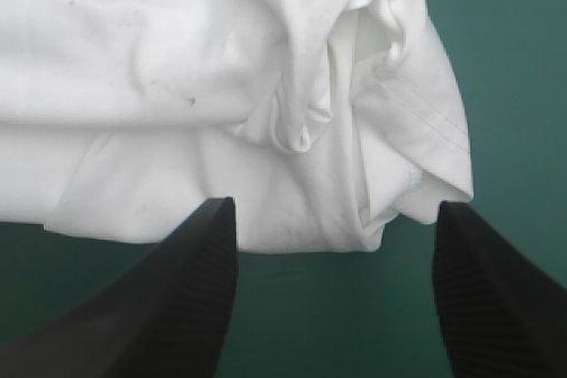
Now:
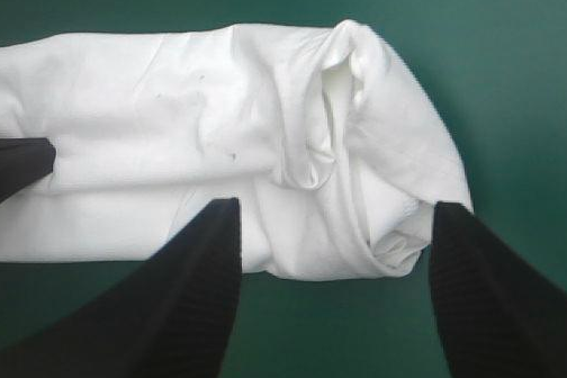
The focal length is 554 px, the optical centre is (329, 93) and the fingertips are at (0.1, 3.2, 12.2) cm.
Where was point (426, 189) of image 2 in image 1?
[436, 162]
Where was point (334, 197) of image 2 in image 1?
[325, 163]
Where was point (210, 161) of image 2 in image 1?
[155, 105]
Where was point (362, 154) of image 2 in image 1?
[374, 116]
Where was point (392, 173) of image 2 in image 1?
[406, 142]
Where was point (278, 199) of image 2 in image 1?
[233, 158]
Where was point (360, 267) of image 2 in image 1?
[341, 242]
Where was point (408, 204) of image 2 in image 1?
[414, 176]
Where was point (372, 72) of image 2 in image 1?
[414, 22]
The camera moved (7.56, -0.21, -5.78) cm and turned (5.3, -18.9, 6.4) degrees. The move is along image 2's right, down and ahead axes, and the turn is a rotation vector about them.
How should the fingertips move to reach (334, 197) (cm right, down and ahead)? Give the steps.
Same point in image 1: (325, 163)
Lens distortion: small
Without the rotation = (325, 163) rotated by (-5.3, 18.9, -6.4) degrees = (527, 211)
Shift in x = 527 - 334 = 193 px
Pixels from centre = 527 - 329 = 198 px
Depth = (focal length × move right - pixels from centre × move ahead) / shift = (554 × 7.56 - 198 × (-5.78)) / 193 = (4188.24 - (-1144.44)) / 193 = 5332.68 / 193 = 27.6 cm
Right of the camera = (x - centre x) × depth / focal length = (334 - 329) × 27.6 / 554 = 0.2 cm
Down from the camera = (y - centre y) × depth / focal length = (197 - 93) × 27.6 / 554 = 5.2 cm
From the fingertips = (right, down, depth) - fingertips = (0.2, 5.2, 27.6) - (0.1, 3.2, 12.2) = (0.1, 2.0, 15.4) cm
Between the fingers? no
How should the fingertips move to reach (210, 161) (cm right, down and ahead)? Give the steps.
Same point in image 1: (155, 105)
Lens distortion: small
Without the rotation = (155, 105) rotated by (-5.3, 18.9, -6.4) degrees = (347, 164)
Shift in x = 347 - 210 = 137 px
Pixels from centre = 347 - 329 = 18 px
Depth = (focal length × move right - pixels from centre × move ahead) / shift = (554 × 7.56 - 18 × (-5.78)) / 137 = (4188.24 - (-104.04)) / 137 = 4292.28 / 137 = 31.3 cm
Right of the camera = (x - centre x) × depth / focal length = (210 - 329) × 31.3 / 554 = -6.7 cm
Down from the camera = (y - centre y) × depth / focal length = (161 - 93) × 31.3 / 554 = 3.8 cm
From the fingertips = (right, down, depth) - fingertips = (-6.7, 3.8, 31.3) - (0.1, 3.2, 12.2) = (-6.8, 0.6, 19.1) cm
Between the fingers? no
